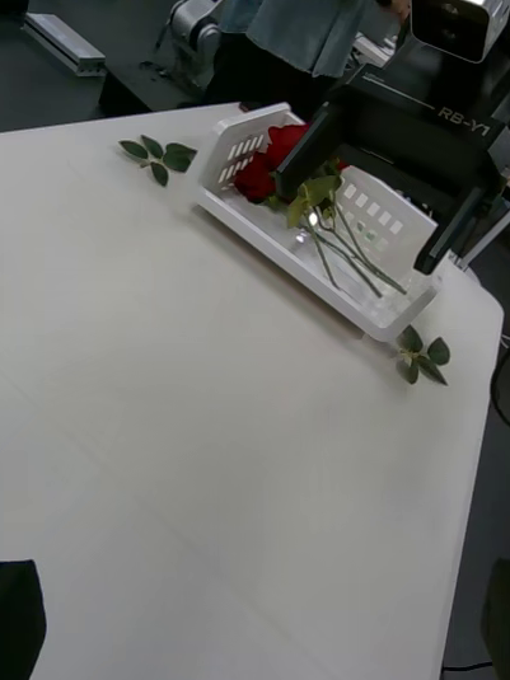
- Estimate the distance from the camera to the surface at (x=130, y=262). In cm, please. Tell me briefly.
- 57.5 cm from the camera.
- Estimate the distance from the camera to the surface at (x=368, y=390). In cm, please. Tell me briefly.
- 63.4 cm from the camera.
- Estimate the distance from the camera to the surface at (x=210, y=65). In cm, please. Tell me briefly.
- 211.1 cm from the camera.
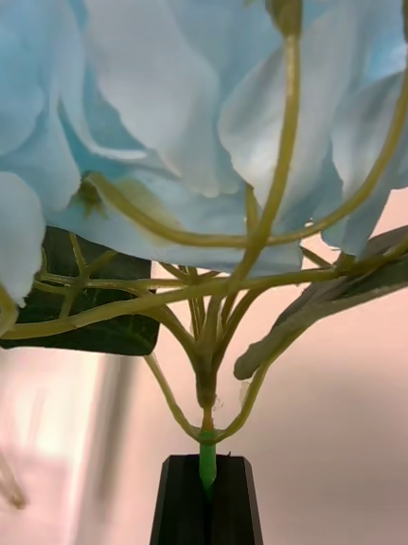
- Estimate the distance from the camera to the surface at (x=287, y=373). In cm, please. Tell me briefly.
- 31.2 cm from the camera.
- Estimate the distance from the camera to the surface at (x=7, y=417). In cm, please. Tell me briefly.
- 35.0 cm from the camera.
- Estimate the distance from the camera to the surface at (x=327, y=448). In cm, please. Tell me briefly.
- 29.4 cm from the camera.
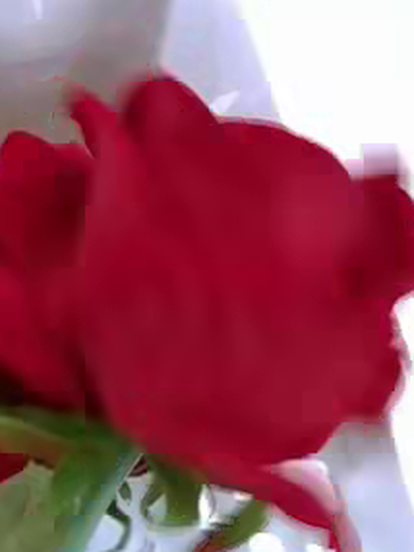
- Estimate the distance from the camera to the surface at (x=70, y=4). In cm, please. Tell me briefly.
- 19.7 cm from the camera.
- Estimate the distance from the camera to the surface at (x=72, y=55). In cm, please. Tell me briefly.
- 21.4 cm from the camera.
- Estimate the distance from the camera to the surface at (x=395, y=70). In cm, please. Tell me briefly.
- 32.0 cm from the camera.
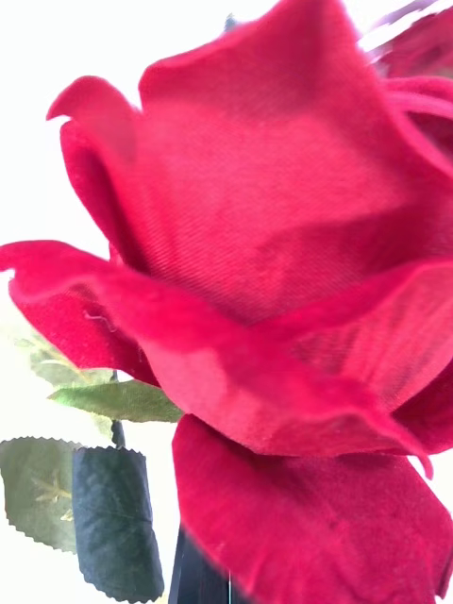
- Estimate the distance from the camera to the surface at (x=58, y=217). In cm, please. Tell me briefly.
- 33.2 cm from the camera.
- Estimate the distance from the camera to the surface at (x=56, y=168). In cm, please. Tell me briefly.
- 33.2 cm from the camera.
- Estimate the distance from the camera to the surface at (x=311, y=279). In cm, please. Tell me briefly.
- 6.4 cm from the camera.
